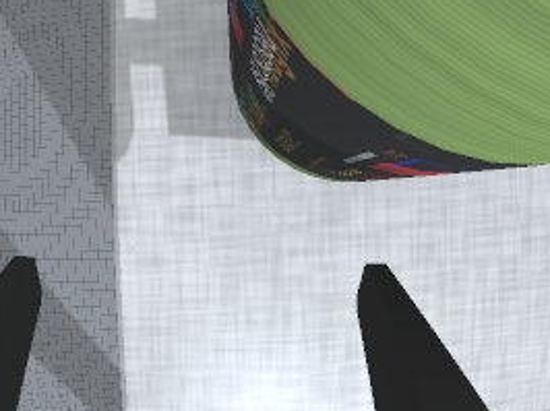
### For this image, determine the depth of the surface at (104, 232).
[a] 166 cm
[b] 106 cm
b

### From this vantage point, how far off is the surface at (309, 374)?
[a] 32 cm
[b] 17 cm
b

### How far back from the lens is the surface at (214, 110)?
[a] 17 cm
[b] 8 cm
a

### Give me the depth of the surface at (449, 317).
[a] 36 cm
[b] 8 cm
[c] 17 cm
c

